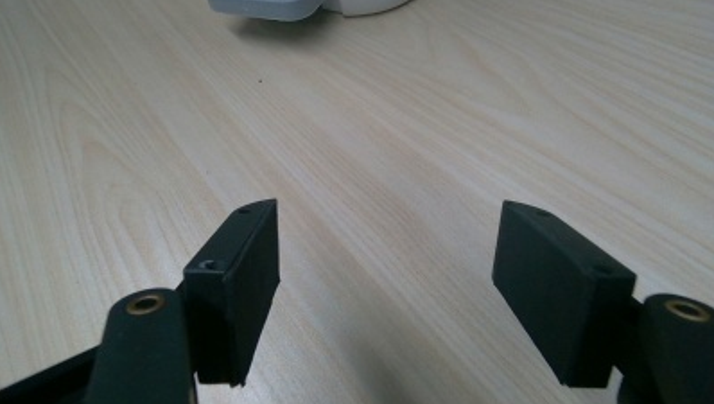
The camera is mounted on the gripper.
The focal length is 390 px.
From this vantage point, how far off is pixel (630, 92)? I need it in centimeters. 17.8 cm.
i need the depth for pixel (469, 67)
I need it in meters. 0.198 m.
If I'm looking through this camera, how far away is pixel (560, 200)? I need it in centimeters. 15.4 cm.
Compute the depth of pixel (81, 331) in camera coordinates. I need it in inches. 5.8 in.
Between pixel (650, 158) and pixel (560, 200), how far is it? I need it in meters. 0.043 m.
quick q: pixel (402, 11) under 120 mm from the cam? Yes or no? No.
